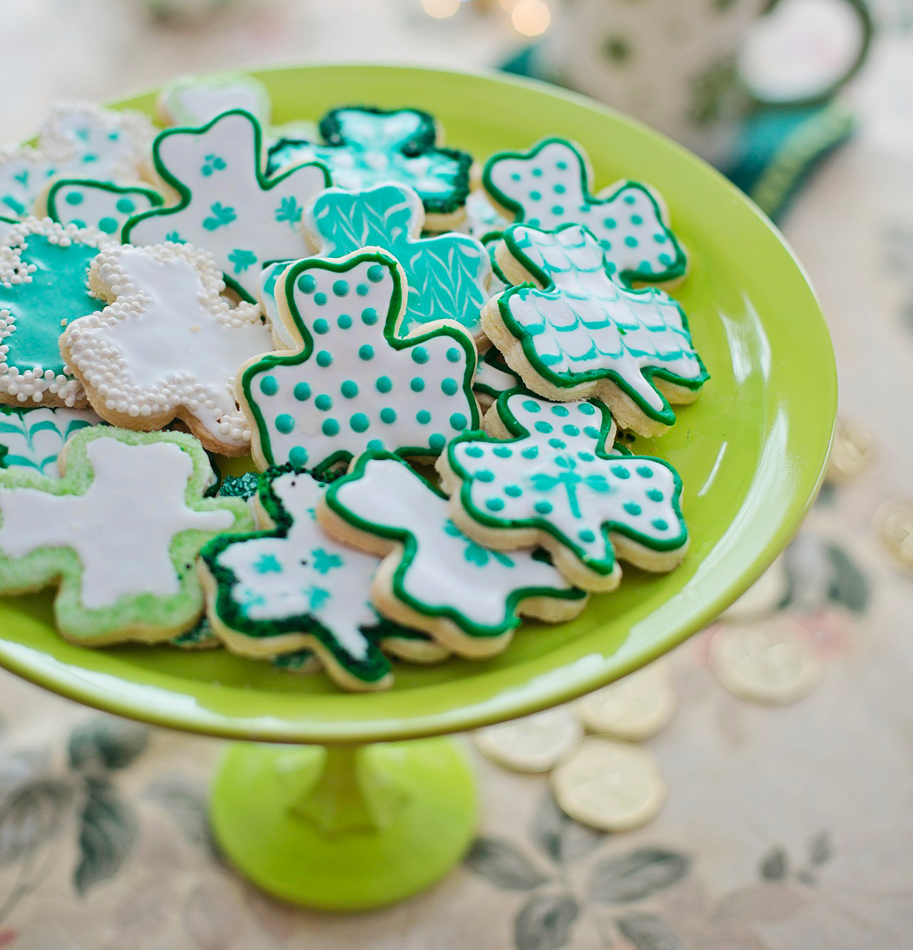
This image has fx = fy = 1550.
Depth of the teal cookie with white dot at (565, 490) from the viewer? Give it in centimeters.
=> Somewhere near 41.1 centimeters.
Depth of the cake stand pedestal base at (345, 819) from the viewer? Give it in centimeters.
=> Somewhere near 57.2 centimeters.
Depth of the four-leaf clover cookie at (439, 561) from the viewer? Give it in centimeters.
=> Somewhere near 39.7 centimeters.
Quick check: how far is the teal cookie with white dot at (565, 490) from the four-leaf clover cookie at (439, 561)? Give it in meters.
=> About 0.040 meters.
